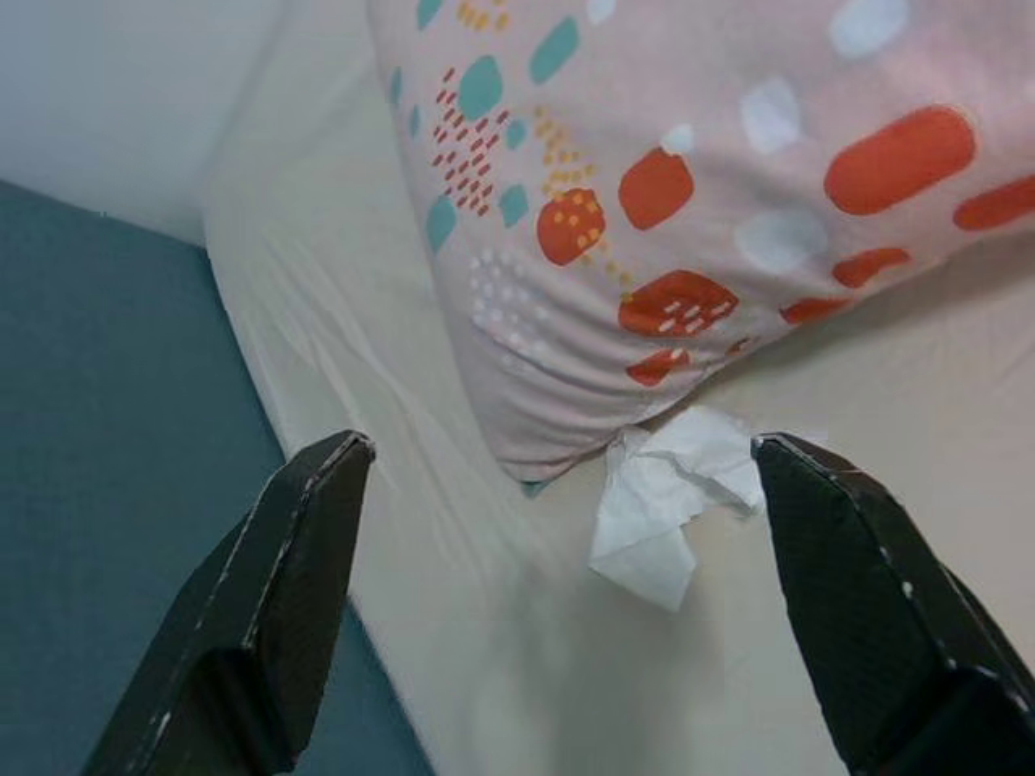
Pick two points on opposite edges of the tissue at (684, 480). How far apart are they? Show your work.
True size ≈ 11.1 cm
Edges: (604, 575), (735, 421)
Apparent size = √((735 − 604)² + (575 − 421)²) = 202 px
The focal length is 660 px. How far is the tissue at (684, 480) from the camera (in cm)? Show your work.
Distance = focal length × true size / apparent size = 660 × 11.1 / 202 = 36.3 cm
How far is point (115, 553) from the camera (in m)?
0.437
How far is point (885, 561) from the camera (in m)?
0.075
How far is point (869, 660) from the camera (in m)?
0.077
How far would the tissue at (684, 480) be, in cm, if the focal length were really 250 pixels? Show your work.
Distance = focal length × true size / apparent size = 250 × 11.1 / 202 = 13.7 cm
